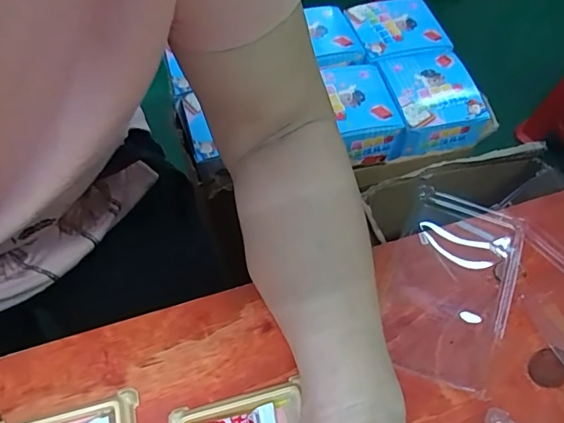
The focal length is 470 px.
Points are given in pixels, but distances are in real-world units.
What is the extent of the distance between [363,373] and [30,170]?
0.218 m

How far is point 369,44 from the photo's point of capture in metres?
0.853

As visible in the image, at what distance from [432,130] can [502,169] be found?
164 mm

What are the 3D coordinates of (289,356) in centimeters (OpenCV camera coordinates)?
(0.5, 9.1, 28.8)

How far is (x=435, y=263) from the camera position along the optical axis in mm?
321

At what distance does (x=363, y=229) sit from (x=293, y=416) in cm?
12.2

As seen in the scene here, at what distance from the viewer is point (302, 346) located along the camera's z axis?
0.240 metres

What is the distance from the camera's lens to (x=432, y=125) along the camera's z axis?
2.442 ft

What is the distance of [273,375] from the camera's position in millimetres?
281

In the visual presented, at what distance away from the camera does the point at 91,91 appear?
0.265 meters

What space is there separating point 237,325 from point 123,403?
0.077 metres

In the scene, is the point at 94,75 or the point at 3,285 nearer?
the point at 94,75

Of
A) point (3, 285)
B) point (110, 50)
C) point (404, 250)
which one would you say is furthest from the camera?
point (3, 285)

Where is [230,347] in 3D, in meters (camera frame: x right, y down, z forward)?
(-0.031, 0.085, 0.293)

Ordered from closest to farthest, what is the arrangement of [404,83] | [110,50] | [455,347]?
[110,50], [455,347], [404,83]

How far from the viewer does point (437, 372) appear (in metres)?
0.276

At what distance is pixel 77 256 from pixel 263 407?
24.0 cm

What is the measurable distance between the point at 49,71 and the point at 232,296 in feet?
0.527

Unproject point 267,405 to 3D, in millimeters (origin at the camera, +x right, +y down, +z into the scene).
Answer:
(-8, 111, 263)

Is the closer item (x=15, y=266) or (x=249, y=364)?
(x=249, y=364)

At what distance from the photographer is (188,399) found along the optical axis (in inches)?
10.89

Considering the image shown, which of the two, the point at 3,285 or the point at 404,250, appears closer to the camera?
the point at 404,250

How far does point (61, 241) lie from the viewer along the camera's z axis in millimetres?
412
